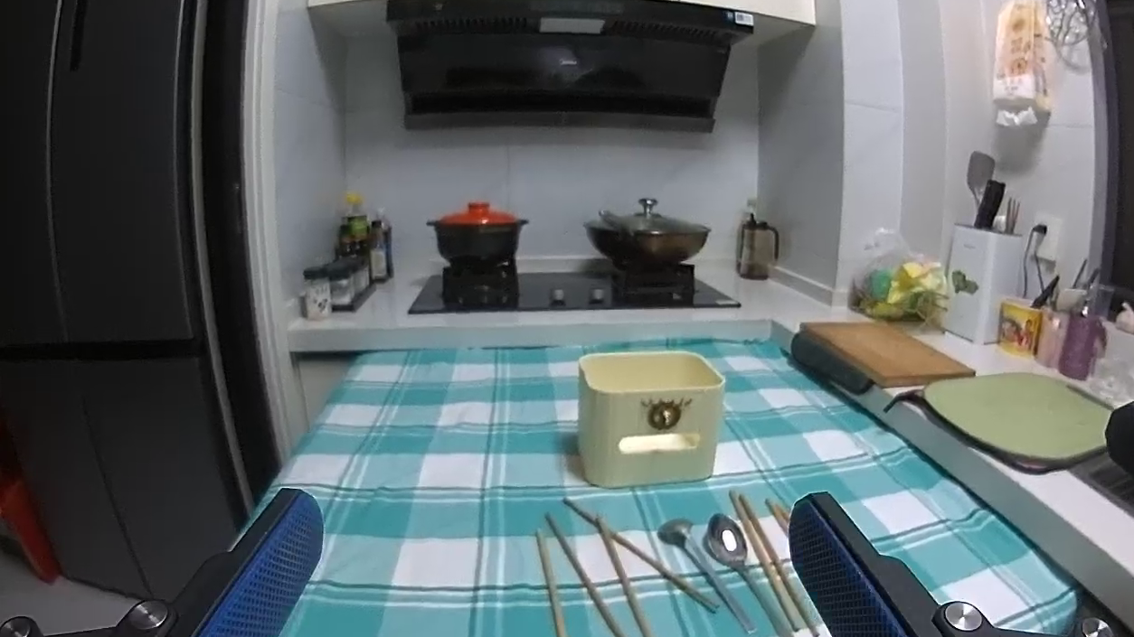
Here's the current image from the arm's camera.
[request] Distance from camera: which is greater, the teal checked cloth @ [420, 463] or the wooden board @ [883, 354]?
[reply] the wooden board
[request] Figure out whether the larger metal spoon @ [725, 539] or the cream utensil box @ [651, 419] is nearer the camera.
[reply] the larger metal spoon
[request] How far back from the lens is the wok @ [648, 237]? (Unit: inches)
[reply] about 49.1 in
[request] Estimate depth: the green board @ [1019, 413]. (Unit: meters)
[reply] about 0.588 m
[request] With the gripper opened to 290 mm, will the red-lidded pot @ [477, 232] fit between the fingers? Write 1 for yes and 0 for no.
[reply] 1
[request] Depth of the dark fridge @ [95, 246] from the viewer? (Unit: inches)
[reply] about 35.7 in
